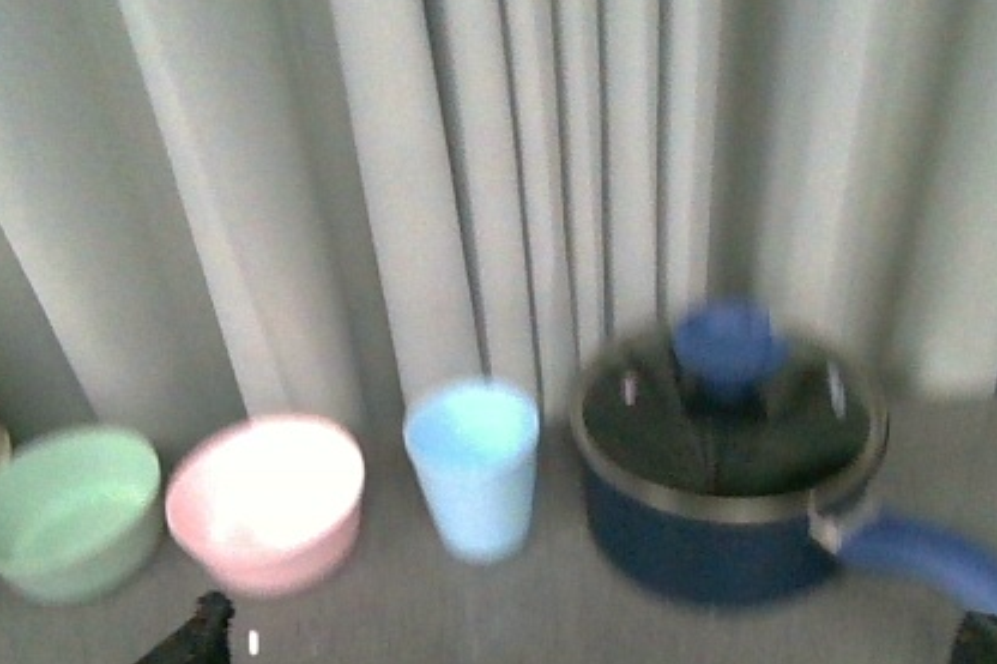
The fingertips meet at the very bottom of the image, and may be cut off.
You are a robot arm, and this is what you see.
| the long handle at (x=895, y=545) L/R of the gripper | Right. |
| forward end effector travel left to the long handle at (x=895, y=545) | 27.8 centimeters. |
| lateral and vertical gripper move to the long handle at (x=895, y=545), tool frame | 17.2 centimeters right; 19.8 centimeters down. |
